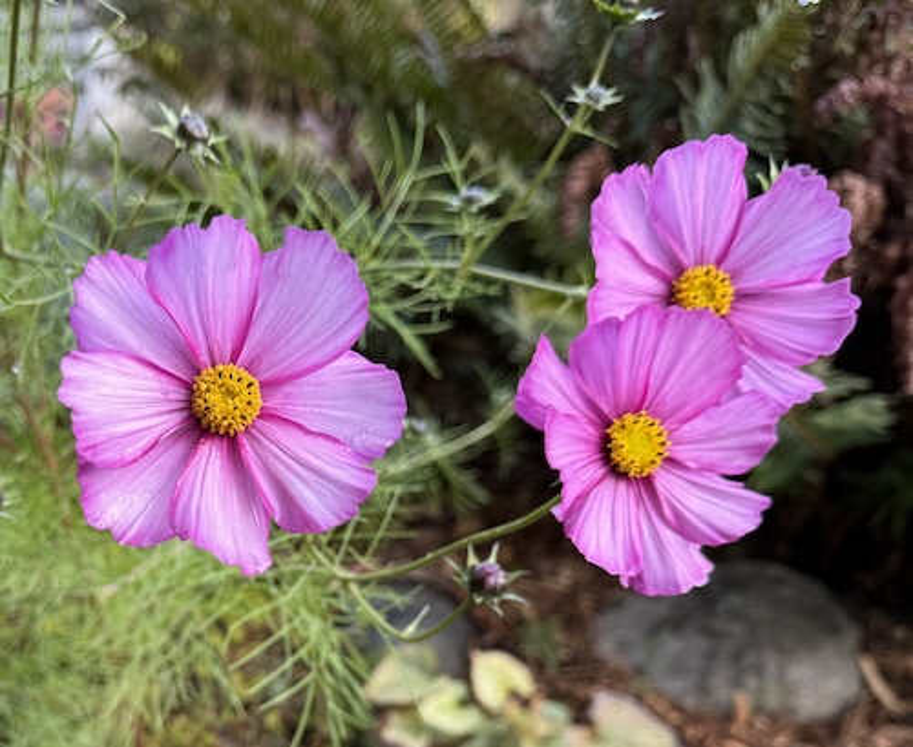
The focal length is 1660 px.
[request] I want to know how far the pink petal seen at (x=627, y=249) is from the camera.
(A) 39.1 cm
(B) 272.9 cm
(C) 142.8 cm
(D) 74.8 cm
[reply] A
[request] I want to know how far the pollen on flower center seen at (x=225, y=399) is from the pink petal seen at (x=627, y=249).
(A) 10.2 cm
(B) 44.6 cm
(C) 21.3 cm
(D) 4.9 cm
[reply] A
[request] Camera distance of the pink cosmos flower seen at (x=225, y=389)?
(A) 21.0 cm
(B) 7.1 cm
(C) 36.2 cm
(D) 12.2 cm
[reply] C
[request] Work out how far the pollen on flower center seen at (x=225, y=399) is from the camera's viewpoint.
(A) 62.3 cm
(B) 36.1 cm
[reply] B
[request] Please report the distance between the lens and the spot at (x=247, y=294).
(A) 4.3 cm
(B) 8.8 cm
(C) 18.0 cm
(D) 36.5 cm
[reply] D
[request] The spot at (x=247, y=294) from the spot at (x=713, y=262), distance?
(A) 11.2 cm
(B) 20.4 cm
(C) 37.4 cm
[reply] A
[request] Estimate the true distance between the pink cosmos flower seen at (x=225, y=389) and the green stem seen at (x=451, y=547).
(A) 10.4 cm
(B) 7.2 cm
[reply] B
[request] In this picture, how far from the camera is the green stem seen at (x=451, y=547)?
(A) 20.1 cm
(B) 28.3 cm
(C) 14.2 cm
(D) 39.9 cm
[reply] D
